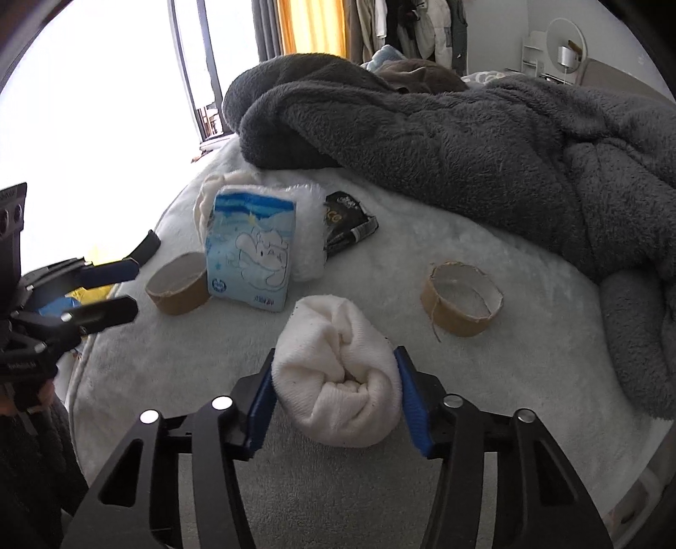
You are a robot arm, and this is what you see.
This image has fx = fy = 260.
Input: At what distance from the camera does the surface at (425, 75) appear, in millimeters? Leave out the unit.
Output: 356
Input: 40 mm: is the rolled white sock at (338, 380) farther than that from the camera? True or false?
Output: True
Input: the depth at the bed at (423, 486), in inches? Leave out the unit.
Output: 3.5
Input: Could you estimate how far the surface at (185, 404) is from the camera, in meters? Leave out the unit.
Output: 0.118
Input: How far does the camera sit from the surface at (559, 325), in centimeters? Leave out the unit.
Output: 14.1
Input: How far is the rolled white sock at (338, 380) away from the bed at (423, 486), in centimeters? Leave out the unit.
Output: 6.8
